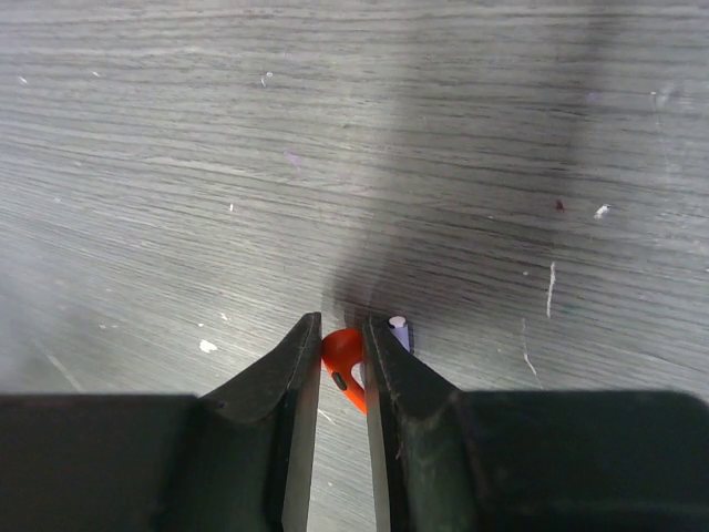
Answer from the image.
<question>Checking: how far is the red earbud at x=341, y=357 from my camera right now, in cm?</question>
<answer>14.5</answer>
<question>Tell me the distance between the spot at x=559, y=30 and the red earbud at x=341, y=357. I need it in cm.</question>
<answer>10.7</answer>
<question>Checking: how far is the spot at x=373, y=337 from the spot at x=692, y=282, in cm?</question>
<answer>7.6</answer>
<question>Which has more distance from the camera: the spot at x=373, y=337 or the spot at x=559, y=30?</question>
<answer>spot at x=373, y=337</answer>
<question>How far does the spot at x=655, y=284 sit from the spot at x=47, y=222, in cm?</question>
<answer>25.2</answer>
